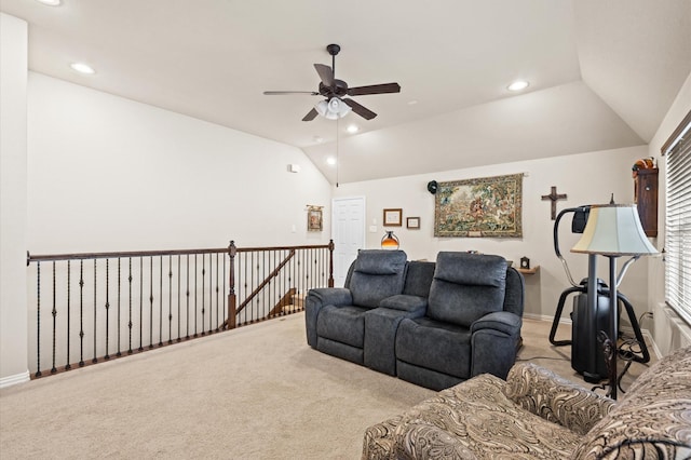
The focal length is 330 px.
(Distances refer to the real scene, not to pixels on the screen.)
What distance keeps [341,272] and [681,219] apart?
17.9 feet

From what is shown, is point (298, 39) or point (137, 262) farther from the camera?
point (137, 262)

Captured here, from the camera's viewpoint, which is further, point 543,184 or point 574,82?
point 543,184

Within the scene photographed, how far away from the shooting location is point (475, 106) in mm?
4383

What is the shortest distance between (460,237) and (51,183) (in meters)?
5.57

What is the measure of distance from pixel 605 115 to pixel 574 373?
9.77 feet

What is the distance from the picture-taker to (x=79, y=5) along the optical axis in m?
2.49

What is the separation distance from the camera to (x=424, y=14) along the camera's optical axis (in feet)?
8.33

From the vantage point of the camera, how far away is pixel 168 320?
15.2ft

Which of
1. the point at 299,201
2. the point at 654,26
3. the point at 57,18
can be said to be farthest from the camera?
the point at 299,201

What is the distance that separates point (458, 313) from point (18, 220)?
144 inches

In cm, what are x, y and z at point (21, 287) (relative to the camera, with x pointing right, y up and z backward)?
(-262, -47, -269)

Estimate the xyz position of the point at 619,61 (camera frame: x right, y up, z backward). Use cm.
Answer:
(218, 135, -265)

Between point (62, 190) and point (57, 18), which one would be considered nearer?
point (57, 18)

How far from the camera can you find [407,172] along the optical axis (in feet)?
20.5

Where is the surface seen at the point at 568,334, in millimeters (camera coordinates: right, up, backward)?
(2744, -1283, -4098)

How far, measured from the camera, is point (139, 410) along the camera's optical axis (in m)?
2.28

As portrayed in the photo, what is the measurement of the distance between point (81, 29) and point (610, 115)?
543 centimetres

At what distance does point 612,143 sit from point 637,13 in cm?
271

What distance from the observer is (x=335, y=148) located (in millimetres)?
6324

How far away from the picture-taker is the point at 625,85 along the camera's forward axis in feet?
9.76

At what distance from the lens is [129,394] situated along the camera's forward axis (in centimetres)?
250

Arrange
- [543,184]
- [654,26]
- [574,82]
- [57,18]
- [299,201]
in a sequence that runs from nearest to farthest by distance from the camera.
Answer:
[654,26], [57,18], [574,82], [543,184], [299,201]
